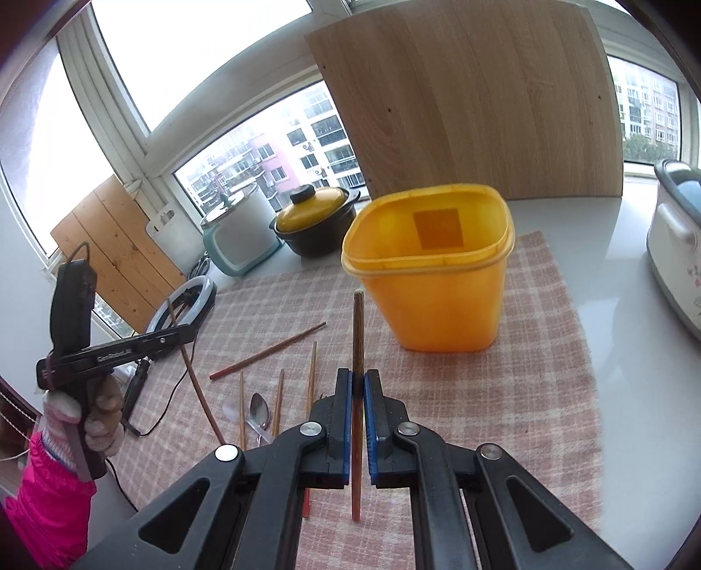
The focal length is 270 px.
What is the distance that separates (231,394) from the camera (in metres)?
0.359

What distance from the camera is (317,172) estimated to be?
2.040 ft

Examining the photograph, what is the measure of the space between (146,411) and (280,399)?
1.220ft

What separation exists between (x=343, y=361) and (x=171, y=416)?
1.133 ft

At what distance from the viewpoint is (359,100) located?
37.6 centimetres

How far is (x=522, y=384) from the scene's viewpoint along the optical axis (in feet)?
0.724

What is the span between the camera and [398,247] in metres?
0.298

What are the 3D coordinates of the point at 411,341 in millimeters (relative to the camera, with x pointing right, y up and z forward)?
(62, -39, 281)

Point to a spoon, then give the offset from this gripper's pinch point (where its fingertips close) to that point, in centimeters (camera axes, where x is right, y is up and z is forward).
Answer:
[260,408], offset (-12.2, -9.7, 18.6)

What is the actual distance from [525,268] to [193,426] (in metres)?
0.542

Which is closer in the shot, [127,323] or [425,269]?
[425,269]

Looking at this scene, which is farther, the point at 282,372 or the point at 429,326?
the point at 282,372

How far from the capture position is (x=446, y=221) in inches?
10.43

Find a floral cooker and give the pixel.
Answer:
(679, 263)

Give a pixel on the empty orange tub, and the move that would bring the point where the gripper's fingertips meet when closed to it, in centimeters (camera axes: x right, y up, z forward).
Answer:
(438, 272), offset (5.7, 5.9, 4.8)

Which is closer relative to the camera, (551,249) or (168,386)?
(551,249)

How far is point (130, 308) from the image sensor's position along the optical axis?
1.824 feet

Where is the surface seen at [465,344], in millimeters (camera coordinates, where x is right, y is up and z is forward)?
(115, -40, 256)

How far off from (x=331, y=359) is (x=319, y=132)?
517 millimetres

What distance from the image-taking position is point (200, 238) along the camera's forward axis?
78.8 cm
